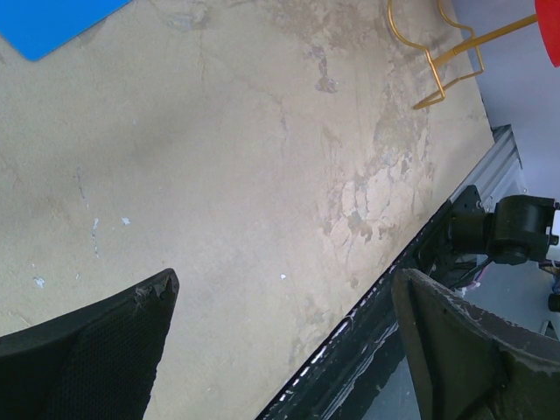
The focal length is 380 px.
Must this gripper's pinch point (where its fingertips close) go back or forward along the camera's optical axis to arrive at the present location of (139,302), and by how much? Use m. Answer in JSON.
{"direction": "back", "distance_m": 0.029}

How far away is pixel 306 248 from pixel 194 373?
0.546ft

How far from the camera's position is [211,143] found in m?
0.358

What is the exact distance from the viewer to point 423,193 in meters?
0.545

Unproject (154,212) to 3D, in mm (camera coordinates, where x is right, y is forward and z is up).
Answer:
(-105, 327, -2)

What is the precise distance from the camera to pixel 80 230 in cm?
29.6

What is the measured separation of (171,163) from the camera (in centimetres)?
33.7

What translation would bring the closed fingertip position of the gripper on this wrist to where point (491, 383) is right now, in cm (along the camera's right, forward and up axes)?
(4.0, -7.2, -1.1)

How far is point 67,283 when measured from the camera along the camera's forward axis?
290mm

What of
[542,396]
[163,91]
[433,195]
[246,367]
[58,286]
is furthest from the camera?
[433,195]

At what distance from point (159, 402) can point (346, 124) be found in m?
0.351

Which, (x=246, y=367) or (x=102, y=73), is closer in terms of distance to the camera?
(x=102, y=73)

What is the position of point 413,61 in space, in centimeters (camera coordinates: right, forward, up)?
(19.8, 54.2, 22.0)

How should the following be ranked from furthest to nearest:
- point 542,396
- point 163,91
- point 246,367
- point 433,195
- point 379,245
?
point 433,195, point 379,245, point 246,367, point 163,91, point 542,396

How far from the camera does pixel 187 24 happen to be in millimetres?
349

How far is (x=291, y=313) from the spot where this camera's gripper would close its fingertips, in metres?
0.269

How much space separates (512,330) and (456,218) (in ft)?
1.683

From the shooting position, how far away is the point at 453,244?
21.40 inches

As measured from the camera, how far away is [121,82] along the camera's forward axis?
0.316m

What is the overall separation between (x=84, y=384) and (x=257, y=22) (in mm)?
382

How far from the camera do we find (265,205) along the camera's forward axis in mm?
390

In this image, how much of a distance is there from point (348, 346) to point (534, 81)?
572 millimetres

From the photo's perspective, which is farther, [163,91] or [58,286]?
[163,91]

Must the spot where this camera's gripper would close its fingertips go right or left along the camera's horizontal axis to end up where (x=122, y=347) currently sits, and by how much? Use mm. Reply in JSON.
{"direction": "left", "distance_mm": 49}

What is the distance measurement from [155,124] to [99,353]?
0.264 m

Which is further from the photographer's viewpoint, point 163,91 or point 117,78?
point 163,91

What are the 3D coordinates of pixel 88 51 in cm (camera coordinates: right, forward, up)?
(-14.7, 30.4, 12.3)
